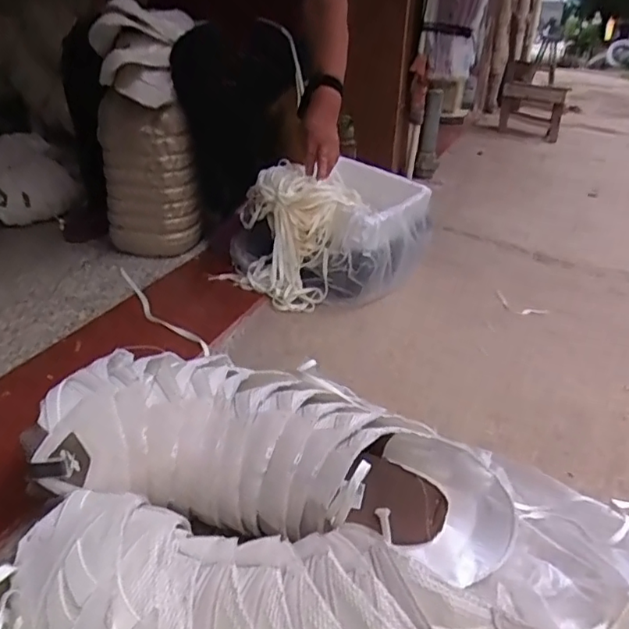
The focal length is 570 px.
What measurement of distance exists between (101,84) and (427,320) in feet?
2.325

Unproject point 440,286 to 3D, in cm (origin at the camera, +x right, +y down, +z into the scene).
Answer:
(25.6, -5.6, 116.4)

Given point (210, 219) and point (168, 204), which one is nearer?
point (168, 204)

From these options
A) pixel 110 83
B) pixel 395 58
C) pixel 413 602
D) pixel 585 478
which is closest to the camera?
pixel 413 602

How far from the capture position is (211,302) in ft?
3.376

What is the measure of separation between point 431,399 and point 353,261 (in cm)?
28.4

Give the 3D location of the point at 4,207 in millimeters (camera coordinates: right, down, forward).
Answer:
(-669, -230, 1235)

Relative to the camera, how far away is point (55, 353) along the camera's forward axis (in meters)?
0.826

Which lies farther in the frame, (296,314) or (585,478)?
(296,314)

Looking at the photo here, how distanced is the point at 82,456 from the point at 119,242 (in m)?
0.730

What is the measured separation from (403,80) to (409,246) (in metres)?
0.699

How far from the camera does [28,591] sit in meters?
0.402

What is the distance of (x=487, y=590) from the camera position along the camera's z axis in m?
0.578

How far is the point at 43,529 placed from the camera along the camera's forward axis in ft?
1.437

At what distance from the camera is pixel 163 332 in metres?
0.886

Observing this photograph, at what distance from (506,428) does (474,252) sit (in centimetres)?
61.4

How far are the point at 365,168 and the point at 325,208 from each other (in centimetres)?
30.4

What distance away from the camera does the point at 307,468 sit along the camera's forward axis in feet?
1.732

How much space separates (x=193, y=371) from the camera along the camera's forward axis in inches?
23.33

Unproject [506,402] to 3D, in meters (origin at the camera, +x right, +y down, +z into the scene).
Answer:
(0.299, 0.136, 0.889)

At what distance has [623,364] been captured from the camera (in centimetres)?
103.2

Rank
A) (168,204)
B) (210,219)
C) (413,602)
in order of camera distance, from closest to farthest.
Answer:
(413,602), (168,204), (210,219)
